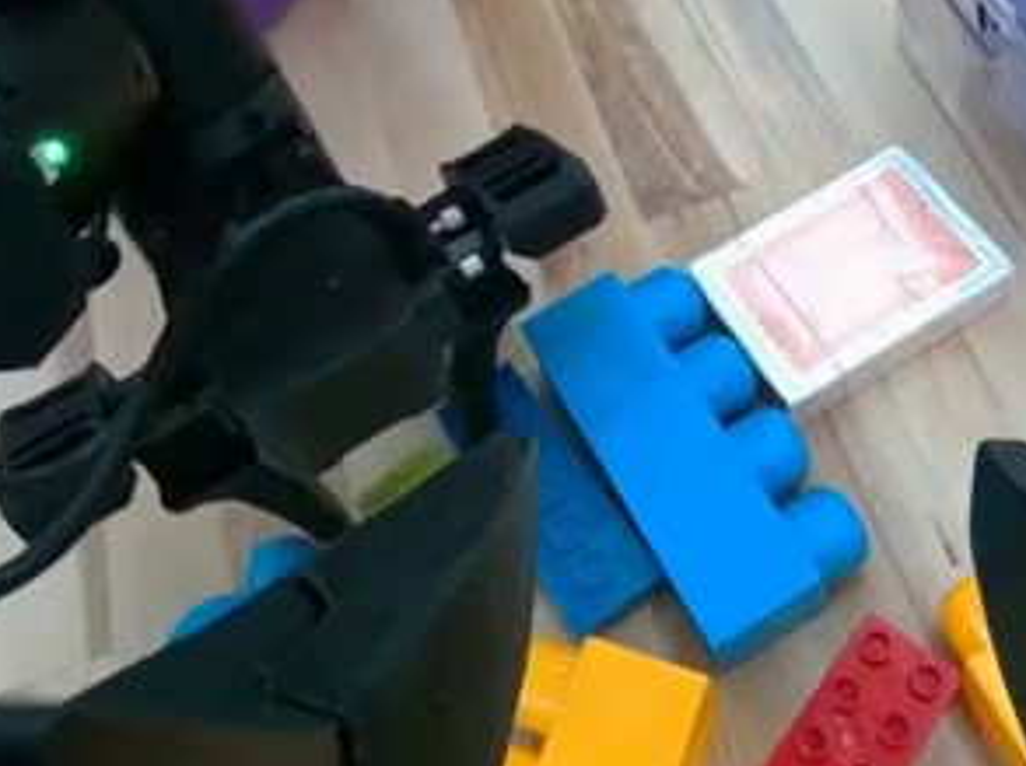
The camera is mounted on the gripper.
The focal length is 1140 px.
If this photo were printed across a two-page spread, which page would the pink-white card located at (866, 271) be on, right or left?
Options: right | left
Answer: right
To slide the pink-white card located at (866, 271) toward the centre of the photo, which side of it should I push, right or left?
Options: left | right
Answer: right
